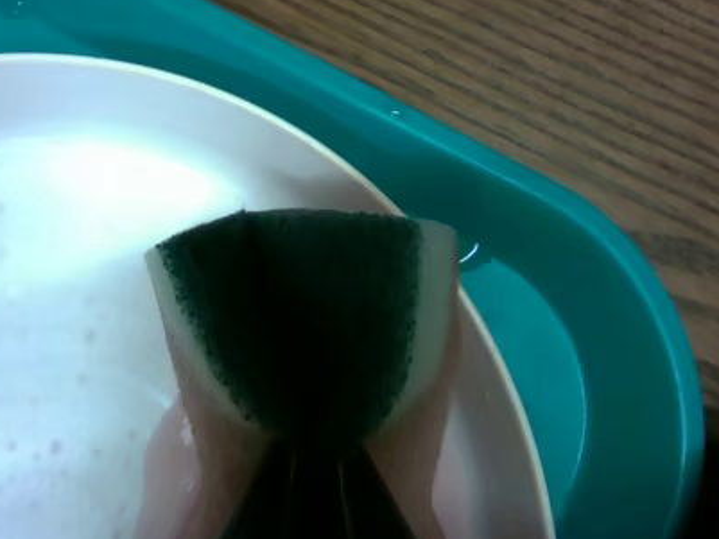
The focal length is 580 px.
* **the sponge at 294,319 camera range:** 9.4 cm
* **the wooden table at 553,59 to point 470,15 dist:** 2.2 cm
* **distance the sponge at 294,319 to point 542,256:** 5.4 cm
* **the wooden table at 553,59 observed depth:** 13.8 cm
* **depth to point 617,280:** 11.3 cm
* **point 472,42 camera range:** 13.7 cm
